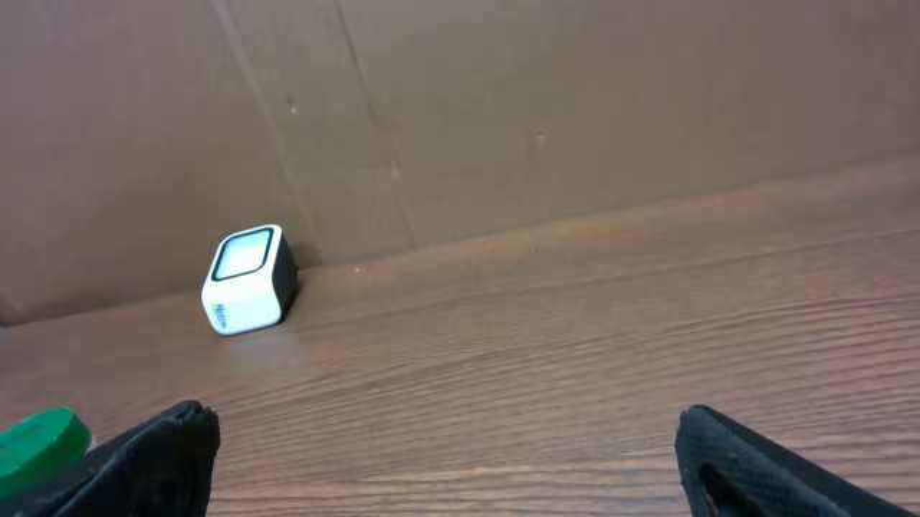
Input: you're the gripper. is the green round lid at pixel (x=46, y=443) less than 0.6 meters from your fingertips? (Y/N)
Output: Y.
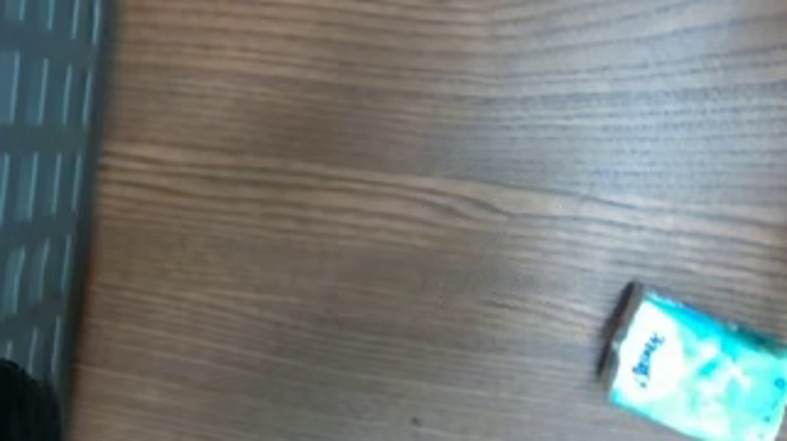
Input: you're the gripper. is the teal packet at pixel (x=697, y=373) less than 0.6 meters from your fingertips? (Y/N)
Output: Y.
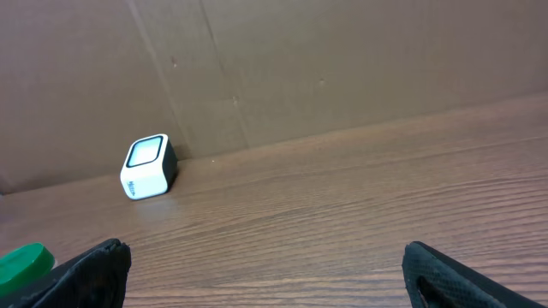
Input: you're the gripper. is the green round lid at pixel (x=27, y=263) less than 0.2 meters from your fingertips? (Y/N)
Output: N.
